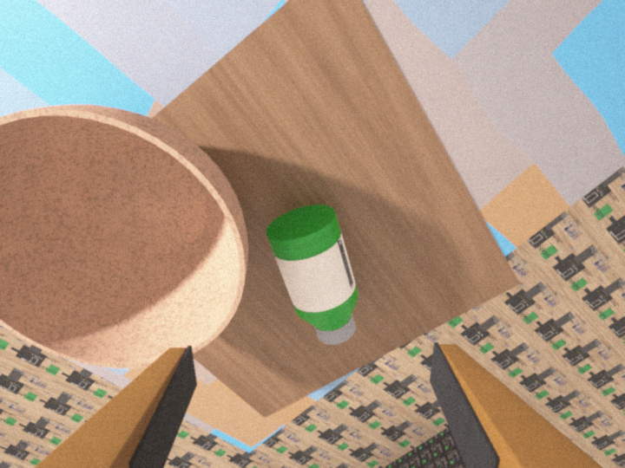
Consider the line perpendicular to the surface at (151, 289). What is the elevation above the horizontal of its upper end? 39°
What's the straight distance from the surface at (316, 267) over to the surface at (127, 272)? 14.0 centimetres
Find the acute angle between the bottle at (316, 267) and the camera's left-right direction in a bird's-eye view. 74°
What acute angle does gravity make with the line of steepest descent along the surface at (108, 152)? 47°
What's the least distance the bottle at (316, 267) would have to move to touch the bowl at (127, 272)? 1.5 centimetres
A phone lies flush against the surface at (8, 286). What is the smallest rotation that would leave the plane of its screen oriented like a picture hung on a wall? 5°
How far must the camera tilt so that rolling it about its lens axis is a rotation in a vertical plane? 63°
